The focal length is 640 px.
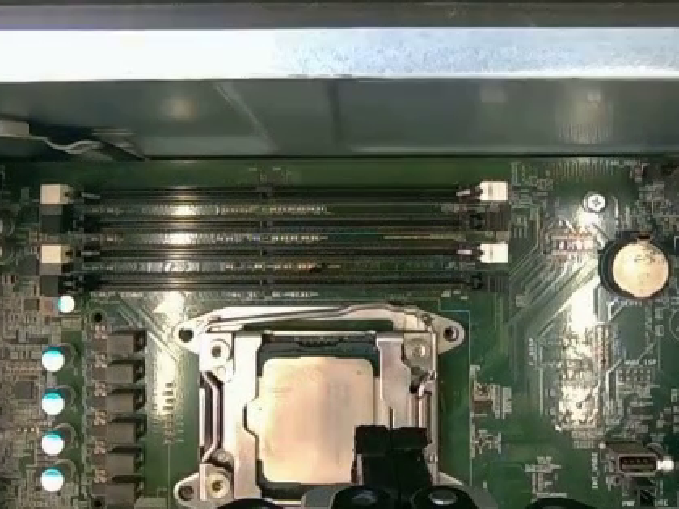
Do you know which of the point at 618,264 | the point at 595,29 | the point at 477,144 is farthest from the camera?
the point at 618,264

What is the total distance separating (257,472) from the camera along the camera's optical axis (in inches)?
8.95

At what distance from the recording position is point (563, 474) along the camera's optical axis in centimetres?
23.1

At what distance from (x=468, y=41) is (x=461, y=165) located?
148 millimetres

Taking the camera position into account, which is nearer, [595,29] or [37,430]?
[595,29]

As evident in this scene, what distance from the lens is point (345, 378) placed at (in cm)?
22.3

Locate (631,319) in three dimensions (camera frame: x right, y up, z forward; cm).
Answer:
(10.4, -2.3, 22.9)

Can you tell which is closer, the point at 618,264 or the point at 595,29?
the point at 595,29

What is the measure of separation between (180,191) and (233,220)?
2.2 centimetres

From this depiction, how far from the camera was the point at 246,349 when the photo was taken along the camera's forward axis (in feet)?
0.74

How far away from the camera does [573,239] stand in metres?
0.23

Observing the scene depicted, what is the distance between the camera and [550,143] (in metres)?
0.20

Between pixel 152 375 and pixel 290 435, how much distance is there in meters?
0.05

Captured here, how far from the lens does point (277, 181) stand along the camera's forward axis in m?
0.23

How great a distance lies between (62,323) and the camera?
233mm

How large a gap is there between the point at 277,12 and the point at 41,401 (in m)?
0.20

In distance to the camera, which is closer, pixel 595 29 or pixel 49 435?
pixel 595 29

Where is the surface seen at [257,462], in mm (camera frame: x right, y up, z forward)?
(-28, -72, 228)

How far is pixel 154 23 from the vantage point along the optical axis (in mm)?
80

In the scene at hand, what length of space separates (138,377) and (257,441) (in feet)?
0.16

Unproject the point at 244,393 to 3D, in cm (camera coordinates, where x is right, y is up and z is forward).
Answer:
(-3.3, -4.8, 22.6)

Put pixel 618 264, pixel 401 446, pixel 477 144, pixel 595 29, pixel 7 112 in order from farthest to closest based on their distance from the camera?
pixel 618 264, pixel 477 144, pixel 7 112, pixel 401 446, pixel 595 29

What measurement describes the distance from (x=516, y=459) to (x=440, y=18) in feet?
0.62
